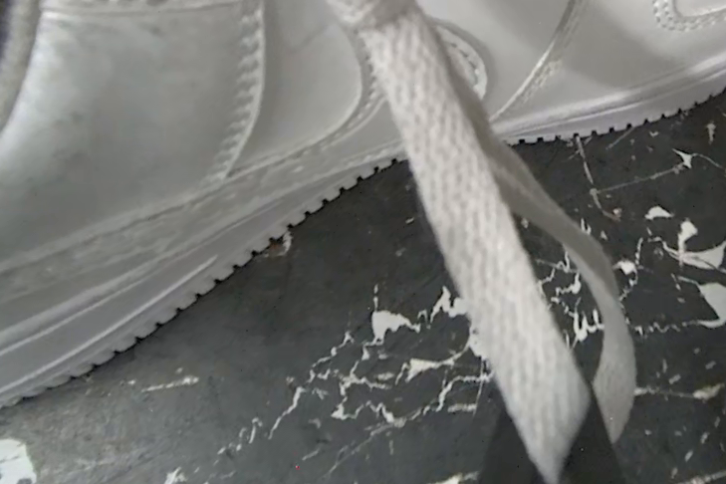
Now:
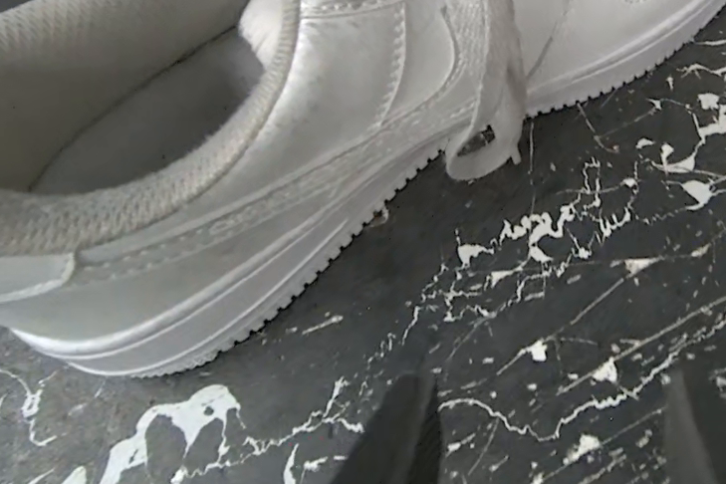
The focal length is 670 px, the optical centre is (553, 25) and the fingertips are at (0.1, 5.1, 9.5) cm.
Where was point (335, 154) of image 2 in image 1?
[137, 217]
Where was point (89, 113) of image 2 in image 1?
out of view
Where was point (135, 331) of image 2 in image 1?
out of view
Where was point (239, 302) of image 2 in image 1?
[36, 356]
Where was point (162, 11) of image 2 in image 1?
out of view
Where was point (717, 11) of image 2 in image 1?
out of view
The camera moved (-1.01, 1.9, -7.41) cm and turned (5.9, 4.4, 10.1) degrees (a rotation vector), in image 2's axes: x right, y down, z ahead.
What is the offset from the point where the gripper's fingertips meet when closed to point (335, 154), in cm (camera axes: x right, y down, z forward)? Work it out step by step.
In image 1: (137, 217)
Lens distortion: small
Corrected for the turn = (137, 217) rotated by (-5.9, -4.4, -10.1) degrees = (93, 389)
Disparity in x = 93 − 335 = -242 px
Pixels from centre = 93 − 553 = -460 px
Depth = (focal length × move right − pixels from centre × move ahead) ÷ disparity = (670 × (-1.01) − (-460) × (-7.41)) ÷ (-242) = (-676.7 − 3408.6) ÷ (-242) = -4085.3 ÷ (-242) = 16.9 cm
Right of the camera ≈ -5.5 cm
Down from the camera ≈ 3.0 cm
From the fingertips = (right, down, depth) − fingertips = (-5.5, 3.0, 16.9) − (0.1, 5.1, 9.5) = (-5.6, -2.1, 7.4) cm
If I closed now, would that point be between the fingertips? no
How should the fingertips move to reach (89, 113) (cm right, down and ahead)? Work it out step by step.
In image 1: out of view, so can't triangulate
Estimated depth ≈ 18.3 cm
Right of the camera ≈ -12.7 cm
Down from the camera ≈ 2.2 cm
From the fingertips = (right, down, depth) − fingertips = (-12.7, 2.2, 18.3) − (0.1, 5.1, 9.5) = (-12.8, -2.9, 8.8) cm
If I closed now, would that point be between the fingertips? no
